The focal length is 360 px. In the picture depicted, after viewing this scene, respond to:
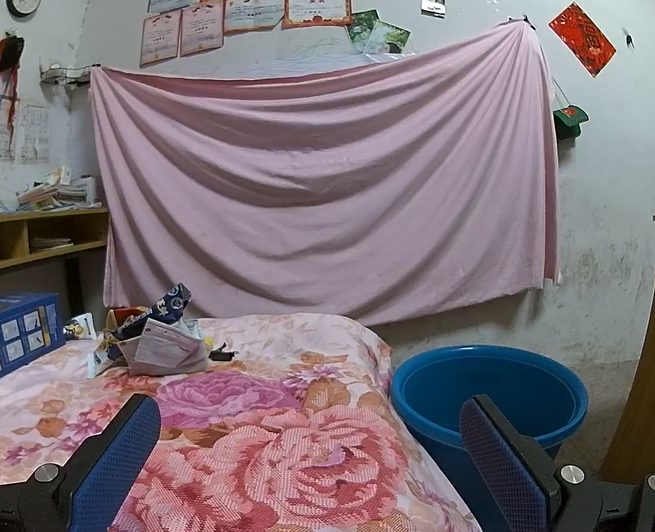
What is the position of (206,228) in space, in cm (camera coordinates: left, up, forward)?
(43.7, 14.0, 124.1)

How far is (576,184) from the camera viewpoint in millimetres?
1223

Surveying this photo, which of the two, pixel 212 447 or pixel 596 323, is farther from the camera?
pixel 596 323

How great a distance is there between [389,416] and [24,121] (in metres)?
1.66

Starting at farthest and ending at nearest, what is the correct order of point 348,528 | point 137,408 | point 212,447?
point 212,447, point 348,528, point 137,408

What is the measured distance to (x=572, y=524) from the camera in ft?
0.14

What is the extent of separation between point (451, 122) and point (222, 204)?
896mm

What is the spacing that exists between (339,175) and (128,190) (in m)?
0.80

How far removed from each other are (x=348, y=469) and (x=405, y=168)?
1.17 metres

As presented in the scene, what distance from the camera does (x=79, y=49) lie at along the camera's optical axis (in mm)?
1220

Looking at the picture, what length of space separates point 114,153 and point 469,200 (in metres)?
1.36

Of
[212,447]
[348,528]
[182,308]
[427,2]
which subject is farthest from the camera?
[427,2]

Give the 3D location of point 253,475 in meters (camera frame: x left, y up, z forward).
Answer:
(0.043, -0.124, 0.183)

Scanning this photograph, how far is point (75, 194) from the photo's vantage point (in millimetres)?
1141

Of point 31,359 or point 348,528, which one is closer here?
point 348,528

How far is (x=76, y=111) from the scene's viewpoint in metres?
1.27

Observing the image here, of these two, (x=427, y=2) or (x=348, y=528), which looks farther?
(x=427, y=2)

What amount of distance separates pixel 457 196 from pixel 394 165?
250 millimetres

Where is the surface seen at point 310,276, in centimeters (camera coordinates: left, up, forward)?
(5.8, -3.8, 126.2)

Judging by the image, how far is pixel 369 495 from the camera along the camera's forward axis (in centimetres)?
17.2

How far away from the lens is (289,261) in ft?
4.15

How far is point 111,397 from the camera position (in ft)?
0.85

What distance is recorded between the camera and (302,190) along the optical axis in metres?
1.24
